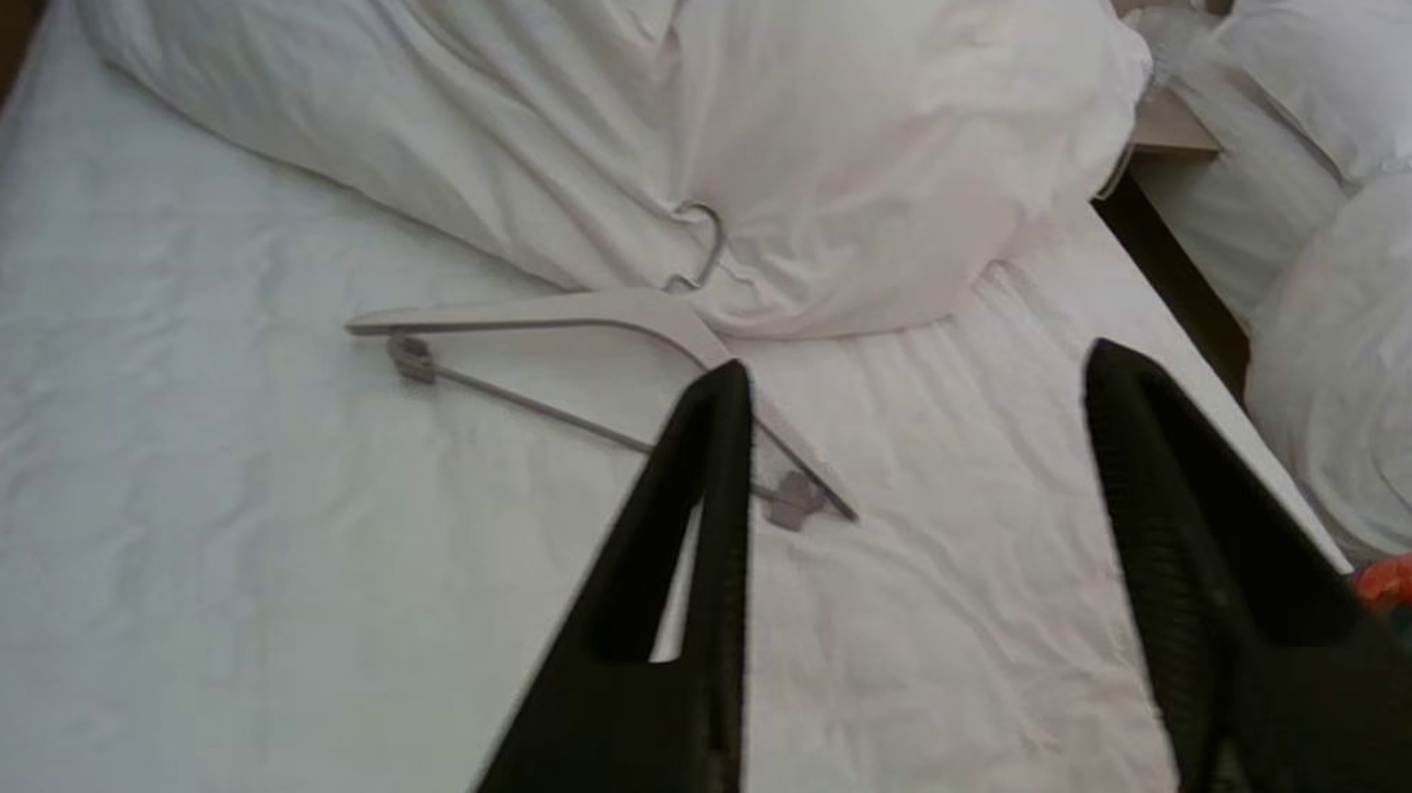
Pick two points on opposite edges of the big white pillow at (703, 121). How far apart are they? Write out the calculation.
True span ≈ 98.2 cm
Opposite edges: (197, 121), (1132, 121)
Apparent span = 1132 - 197 = 935 px
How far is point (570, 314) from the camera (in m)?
0.78
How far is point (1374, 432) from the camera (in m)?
1.29
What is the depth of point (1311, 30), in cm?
155.1
